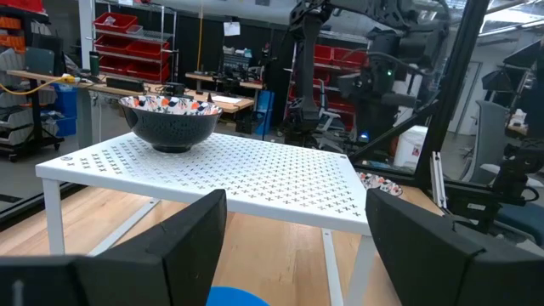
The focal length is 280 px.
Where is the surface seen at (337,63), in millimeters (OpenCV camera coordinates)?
(774, -1141, 3390)

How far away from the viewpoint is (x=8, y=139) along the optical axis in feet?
6.95

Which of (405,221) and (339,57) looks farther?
(339,57)

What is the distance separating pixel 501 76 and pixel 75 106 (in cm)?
453.7

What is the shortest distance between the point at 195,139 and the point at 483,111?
5.683 feet

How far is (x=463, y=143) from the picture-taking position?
10.969ft

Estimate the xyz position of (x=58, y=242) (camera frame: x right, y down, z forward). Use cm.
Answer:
(-21.7, 8.7, 27.3)

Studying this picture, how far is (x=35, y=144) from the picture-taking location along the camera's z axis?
2.33 metres

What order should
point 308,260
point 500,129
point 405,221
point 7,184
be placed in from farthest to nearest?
point 7,184, point 500,129, point 308,260, point 405,221

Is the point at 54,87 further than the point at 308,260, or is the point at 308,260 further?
the point at 54,87

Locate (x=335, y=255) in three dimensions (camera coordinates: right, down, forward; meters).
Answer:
(0.090, 0.147, 0.405)

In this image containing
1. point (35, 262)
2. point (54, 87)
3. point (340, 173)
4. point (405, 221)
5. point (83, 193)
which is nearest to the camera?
point (35, 262)

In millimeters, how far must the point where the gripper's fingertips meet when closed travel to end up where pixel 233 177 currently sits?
184

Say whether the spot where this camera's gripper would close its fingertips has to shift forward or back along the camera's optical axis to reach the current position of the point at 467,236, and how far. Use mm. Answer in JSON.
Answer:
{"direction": "back", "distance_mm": 43}

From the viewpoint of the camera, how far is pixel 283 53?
3.34 metres

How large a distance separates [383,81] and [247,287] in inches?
17.29

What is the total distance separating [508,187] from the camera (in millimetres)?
739

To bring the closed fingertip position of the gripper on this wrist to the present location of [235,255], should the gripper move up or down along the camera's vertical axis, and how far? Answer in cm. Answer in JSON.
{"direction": "down", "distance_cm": 11.7}

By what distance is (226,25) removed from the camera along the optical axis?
338.3cm

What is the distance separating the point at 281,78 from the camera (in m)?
3.40

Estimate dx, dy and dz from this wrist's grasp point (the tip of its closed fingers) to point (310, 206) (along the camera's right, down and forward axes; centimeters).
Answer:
(2.3, 2.6, 13.9)

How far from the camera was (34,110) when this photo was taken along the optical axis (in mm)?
2256

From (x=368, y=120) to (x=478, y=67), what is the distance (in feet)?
13.23

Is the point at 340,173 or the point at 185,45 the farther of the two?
the point at 185,45

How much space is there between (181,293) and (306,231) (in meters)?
0.41

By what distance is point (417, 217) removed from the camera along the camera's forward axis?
0.08m

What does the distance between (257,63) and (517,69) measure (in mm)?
2836
